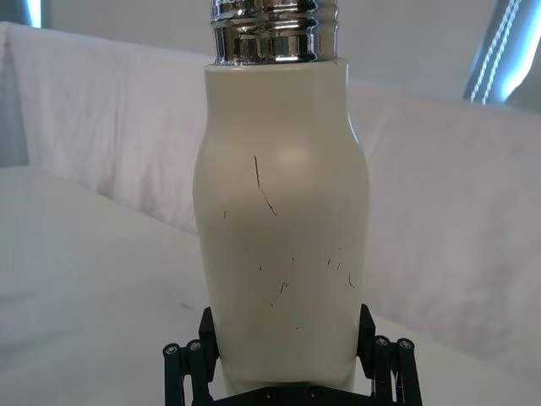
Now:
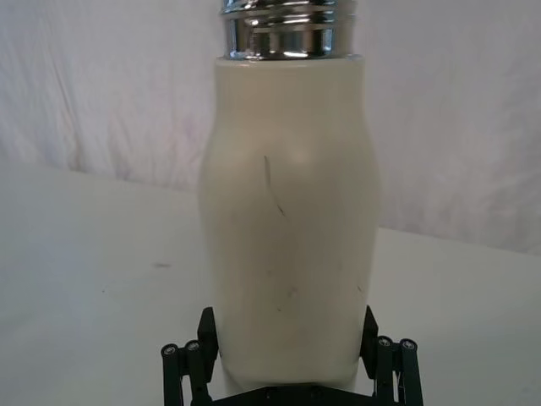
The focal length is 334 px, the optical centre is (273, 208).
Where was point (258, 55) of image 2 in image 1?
moved
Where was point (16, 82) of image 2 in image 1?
[76, 109]
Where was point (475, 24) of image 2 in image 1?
[469, 172]
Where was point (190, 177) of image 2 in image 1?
hidden
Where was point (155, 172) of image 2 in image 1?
[178, 214]
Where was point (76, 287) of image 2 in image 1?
[112, 311]
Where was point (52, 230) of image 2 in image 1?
[89, 252]
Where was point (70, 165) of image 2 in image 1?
[99, 188]
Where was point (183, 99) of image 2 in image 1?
hidden
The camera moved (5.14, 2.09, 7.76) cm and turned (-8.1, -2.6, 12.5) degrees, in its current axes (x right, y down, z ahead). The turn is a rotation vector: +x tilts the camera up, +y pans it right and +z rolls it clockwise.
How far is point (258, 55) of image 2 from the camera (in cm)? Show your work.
Same point in image 1: it moved, so can't triangulate
Estimated depth ≈ 10.1 cm
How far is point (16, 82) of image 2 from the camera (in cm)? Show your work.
Same point in image 1: (76, 109)
Lens distortion: small
Without the rotation = (76, 109) rotated by (8.1, 2.6, -12.5) degrees = (66, 104)
Shift in x = 66 - 16 = 50 px
Pixels from centre = 66 - 273 = -207 px
Depth = (focal length · move right - pixels from centre · move ahead) / shift = (334 · 5.14 - (-207) · 7.76) / 50 = (1716.76 - (-1606.32)) / 50 = 3323.08 / 50 = 66.5 cm
